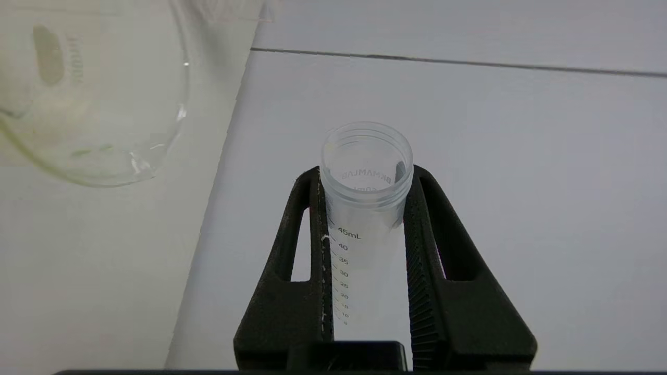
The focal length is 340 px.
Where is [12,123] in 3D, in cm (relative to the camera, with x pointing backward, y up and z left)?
(-17.2, 3.5, 16.5)

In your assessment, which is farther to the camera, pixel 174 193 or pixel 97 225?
pixel 174 193

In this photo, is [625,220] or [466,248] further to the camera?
[625,220]

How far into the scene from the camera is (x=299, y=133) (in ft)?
1.307

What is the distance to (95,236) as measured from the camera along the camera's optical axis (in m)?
0.231

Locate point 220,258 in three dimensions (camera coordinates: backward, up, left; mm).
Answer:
(-368, -72, 125)

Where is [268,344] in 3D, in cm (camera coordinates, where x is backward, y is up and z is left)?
(-9.2, -4.2, 1.9)

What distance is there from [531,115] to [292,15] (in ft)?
1.046

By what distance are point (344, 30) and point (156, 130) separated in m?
0.268

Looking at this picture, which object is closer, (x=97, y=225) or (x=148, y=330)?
(x=97, y=225)

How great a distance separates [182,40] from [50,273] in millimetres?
210

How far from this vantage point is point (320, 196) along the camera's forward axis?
0.155 m

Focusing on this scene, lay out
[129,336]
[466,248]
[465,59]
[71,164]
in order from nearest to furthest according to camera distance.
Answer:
1. [466,248]
2. [71,164]
3. [129,336]
4. [465,59]

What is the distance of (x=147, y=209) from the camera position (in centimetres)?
27.8

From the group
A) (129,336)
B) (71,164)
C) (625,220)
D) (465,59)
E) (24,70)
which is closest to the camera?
(24,70)

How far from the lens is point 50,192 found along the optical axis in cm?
19.6

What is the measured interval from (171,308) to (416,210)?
290 millimetres

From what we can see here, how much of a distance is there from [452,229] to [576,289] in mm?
276

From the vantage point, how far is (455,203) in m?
0.356

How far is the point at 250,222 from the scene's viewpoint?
1.232 ft

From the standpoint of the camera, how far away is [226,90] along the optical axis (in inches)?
15.23

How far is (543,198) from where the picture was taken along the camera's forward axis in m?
0.348

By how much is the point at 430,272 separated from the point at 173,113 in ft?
0.889
